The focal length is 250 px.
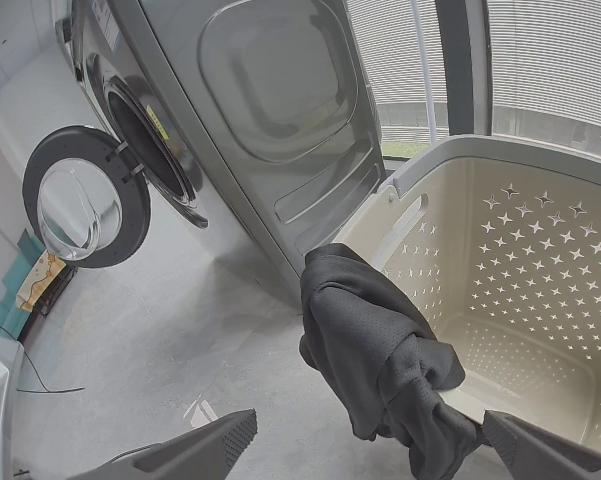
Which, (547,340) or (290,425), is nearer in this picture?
(547,340)

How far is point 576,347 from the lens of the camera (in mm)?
213

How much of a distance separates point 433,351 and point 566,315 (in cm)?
34.1

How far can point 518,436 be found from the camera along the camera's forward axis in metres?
0.045

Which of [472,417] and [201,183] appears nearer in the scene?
[472,417]

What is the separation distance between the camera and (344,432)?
13.90 inches

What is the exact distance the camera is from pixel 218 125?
0.329 meters

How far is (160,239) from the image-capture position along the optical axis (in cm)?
146.0

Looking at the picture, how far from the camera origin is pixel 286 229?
17.55 inches

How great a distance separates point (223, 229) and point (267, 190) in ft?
0.467

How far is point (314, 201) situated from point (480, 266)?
315 millimetres

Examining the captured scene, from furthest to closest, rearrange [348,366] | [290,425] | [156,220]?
[156,220] > [290,425] > [348,366]

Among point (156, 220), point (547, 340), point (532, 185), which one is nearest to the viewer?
point (532, 185)

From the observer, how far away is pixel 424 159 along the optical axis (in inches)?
9.06

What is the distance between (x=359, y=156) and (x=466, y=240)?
30.9cm

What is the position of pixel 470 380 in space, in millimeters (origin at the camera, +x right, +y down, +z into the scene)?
(291, 243, 316)

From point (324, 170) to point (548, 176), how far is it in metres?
0.365

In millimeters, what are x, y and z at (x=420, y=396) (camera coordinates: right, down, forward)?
(54, 74, 91)

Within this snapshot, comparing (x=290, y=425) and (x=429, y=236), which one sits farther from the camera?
(x=290, y=425)

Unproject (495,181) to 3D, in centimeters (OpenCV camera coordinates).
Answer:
(21.7, -7.9, 22.8)

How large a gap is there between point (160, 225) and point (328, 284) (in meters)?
1.750

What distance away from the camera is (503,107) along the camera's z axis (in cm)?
48.4

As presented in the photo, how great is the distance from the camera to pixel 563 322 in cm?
22.5
